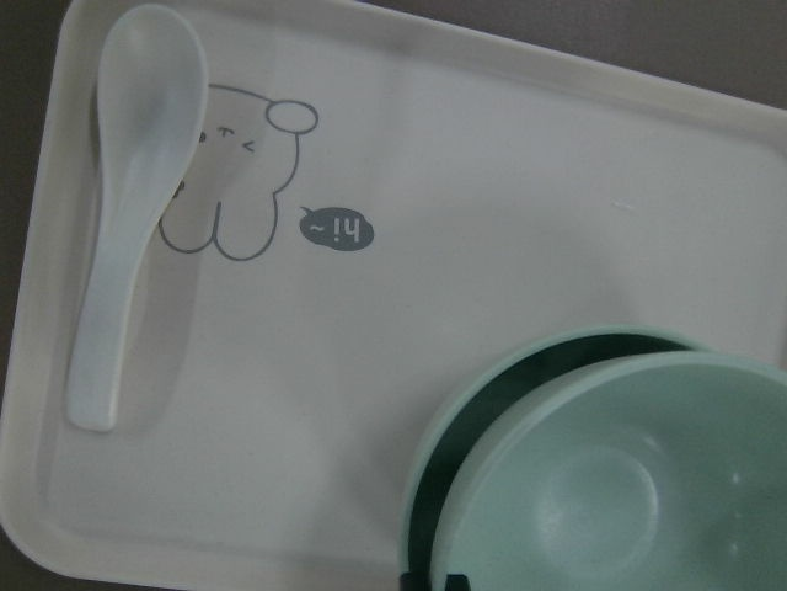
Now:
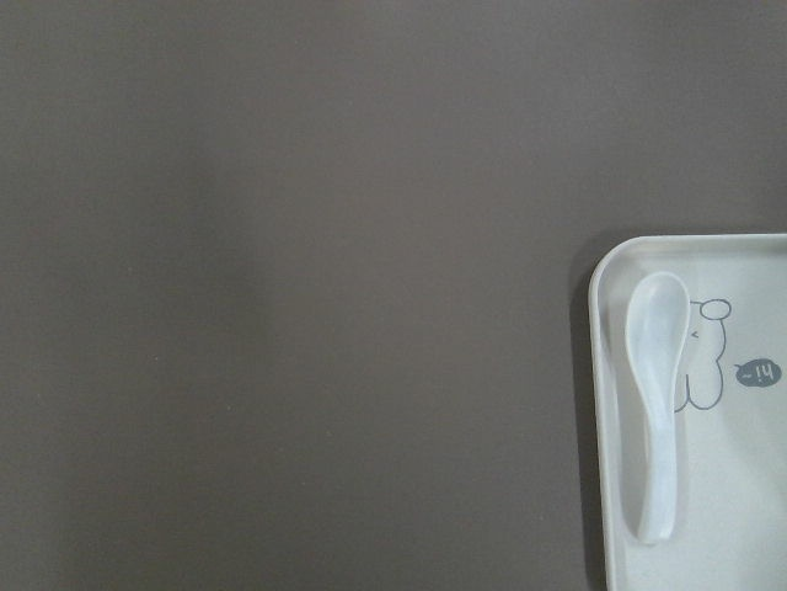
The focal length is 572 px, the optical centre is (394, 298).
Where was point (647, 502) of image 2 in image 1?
[75, 366]
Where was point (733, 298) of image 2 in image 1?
[325, 106]
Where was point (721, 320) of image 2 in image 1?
[297, 135]
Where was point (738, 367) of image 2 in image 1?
[306, 212]
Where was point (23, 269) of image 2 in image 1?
out of view
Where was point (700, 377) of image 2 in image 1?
[240, 211]
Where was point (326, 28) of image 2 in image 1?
out of view
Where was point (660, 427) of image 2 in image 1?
[117, 258]
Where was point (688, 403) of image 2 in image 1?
[210, 244]
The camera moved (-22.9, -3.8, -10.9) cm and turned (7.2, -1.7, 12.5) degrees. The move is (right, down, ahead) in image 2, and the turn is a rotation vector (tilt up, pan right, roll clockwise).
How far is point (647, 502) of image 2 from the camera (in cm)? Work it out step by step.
In image 1: (75, 366)
Lens distortion: small
With the camera's turn undone = (75, 366) rotated by (-7.2, 1.7, -12.5) degrees = (118, 506)
Parallax in x = 118 - 647 = -529 px
Pixels from centre = 118 - 394 = -276 px
Depth = (focal length * move right - pixels from centre * move ahead) / parallax = (572 * (-22.9) - (-276) * (-10.9)) / (-529) = (-13098.8 - 3008.4) / (-529) = -16107.2 / (-529) = 30.4 cm
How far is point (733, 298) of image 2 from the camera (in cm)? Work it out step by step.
In image 1: (325, 106)
Lens distortion: small
With the camera's turn undone = (325, 106) rotated by (-7.2, 1.7, -12.5) degrees = (313, 200)
Parallax in x = 313 - 733 = -420 px
Pixels from centre = 313 - 394 = -81 px
Depth = (focal length * move right - pixels from centre * move ahead) / parallax = (572 * (-22.9) - (-81) * (-10.9)) / (-420) = (-13098.8 - 882.9) / (-420) = -13981.7 / (-420) = 33.3 cm
